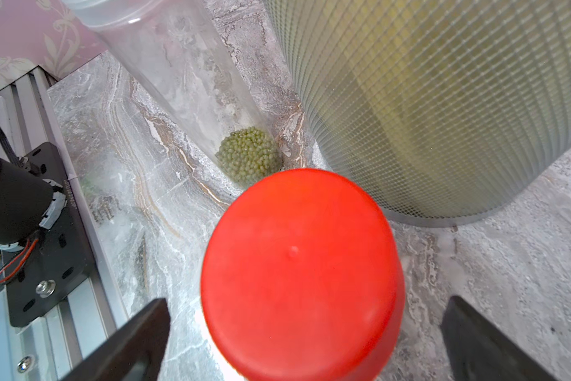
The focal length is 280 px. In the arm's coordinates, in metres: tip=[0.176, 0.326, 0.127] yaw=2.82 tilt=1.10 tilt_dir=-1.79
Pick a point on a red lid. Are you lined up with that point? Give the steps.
Red lid: pixel (302, 268)
Going straight down, the gripper lands at: (303, 314)
Offset right in the picture ≈ 0.003 m
Offset up in the picture ≈ 0.009 m
Picture right, in the arm's axes = (cos(yaw), sin(yaw)) = (cos(2.82), sin(2.82)) = (-0.949, 0.316)
Picture up, in the arm's axes = (-sin(yaw), cos(yaw)) = (-0.316, -0.949)
Move = offset right · picture right + offset up · picture up = 0.003 · (-0.949, 0.316) + 0.009 · (-0.316, -0.949) = (-0.006, -0.008) m
New position = tip + move = (0.176, 0.326) + (-0.006, -0.008) = (0.170, 0.318) m
Distance to move = √((-0.006)² + (-0.008)²) = 0.010 m
Lined up (within 0.02 m)? 0.010 < 0.02, so yes
